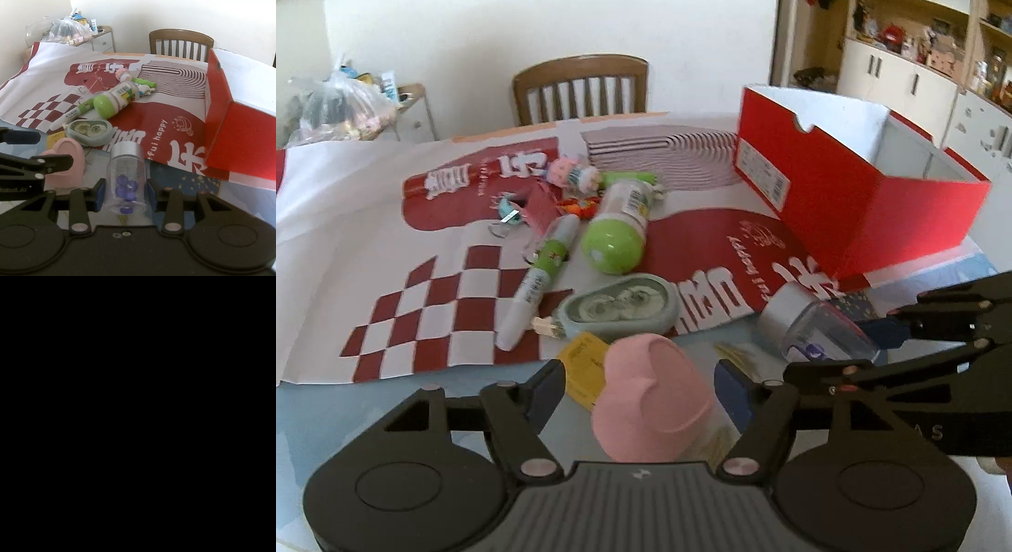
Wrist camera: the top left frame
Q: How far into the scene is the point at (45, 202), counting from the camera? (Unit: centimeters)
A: About 6.8 centimeters from the camera.
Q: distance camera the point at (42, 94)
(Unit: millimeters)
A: 394 millimeters, roughly.
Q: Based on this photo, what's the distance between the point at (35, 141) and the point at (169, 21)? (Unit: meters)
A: ~1.162 meters
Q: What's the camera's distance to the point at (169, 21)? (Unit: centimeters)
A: I'd estimate 89.1 centimeters.
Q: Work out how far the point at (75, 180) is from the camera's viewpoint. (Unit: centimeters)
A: Close to 19.0 centimeters.
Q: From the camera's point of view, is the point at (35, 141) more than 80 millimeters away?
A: yes
